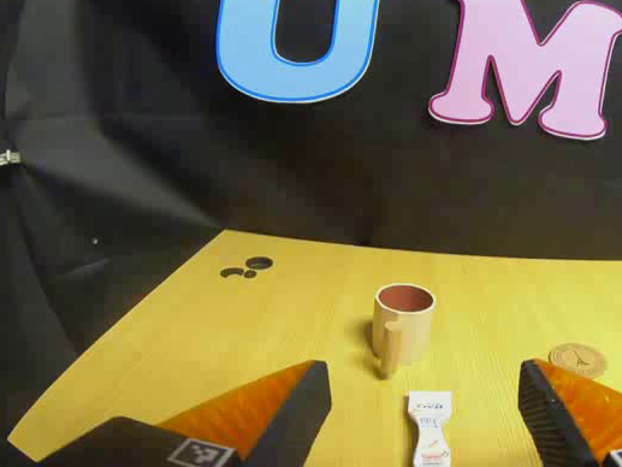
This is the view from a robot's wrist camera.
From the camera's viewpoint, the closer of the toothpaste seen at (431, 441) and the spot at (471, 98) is the toothpaste seen at (431, 441).
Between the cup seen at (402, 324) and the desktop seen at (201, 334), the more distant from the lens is the desktop.
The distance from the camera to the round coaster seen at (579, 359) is 43.7 cm.
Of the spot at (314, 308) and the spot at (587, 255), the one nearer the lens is the spot at (314, 308).
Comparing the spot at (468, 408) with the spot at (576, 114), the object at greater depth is the spot at (576, 114).
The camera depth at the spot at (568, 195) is 64.4 cm.
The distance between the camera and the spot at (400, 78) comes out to 60.4 cm.
